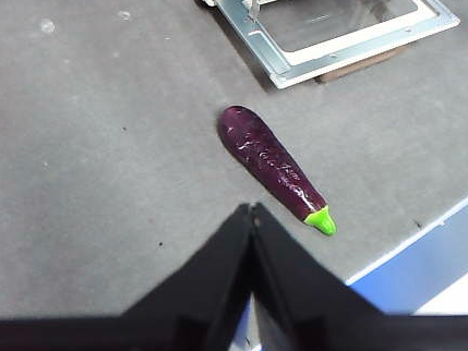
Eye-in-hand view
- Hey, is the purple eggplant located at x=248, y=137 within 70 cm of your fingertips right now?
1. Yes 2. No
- 1
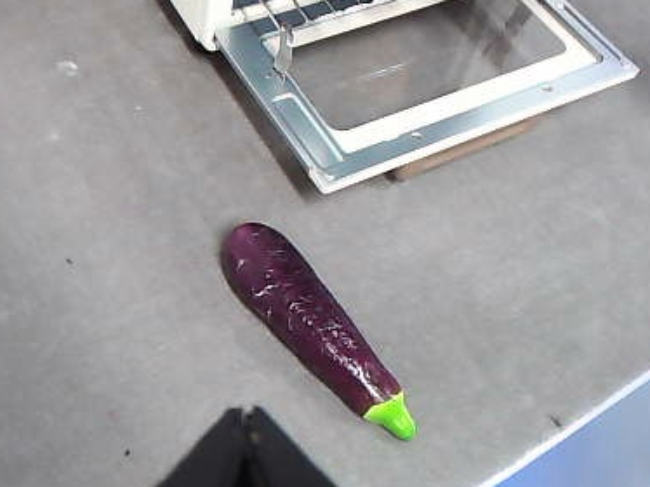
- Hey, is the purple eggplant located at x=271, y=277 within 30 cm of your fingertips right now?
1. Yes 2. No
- 2
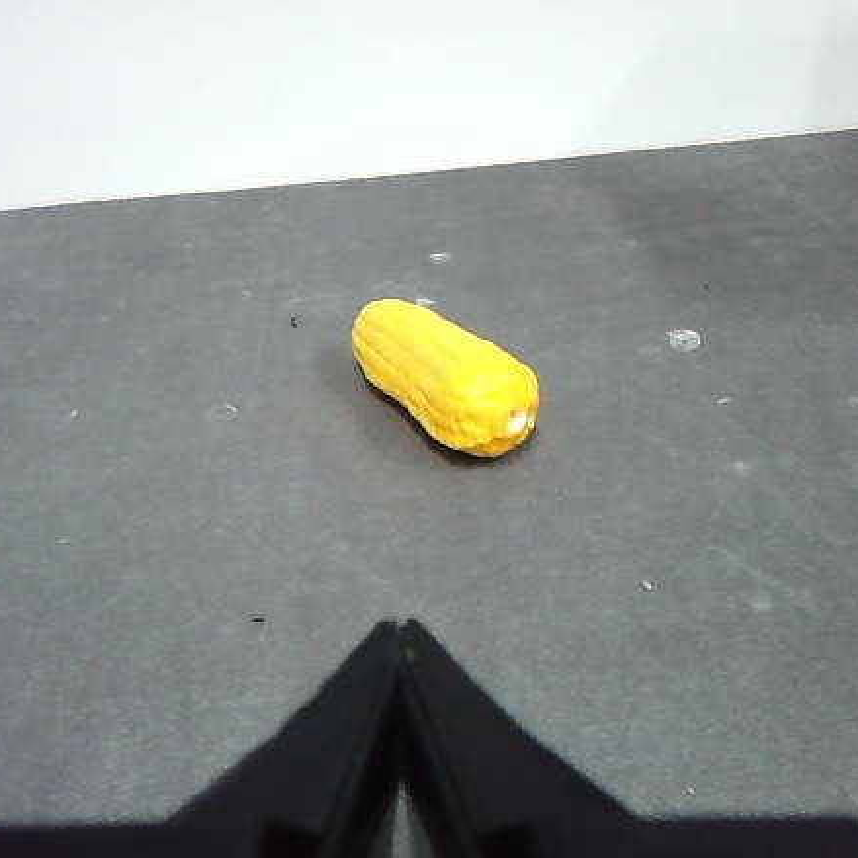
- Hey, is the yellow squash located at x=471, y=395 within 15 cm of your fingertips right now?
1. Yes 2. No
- 2
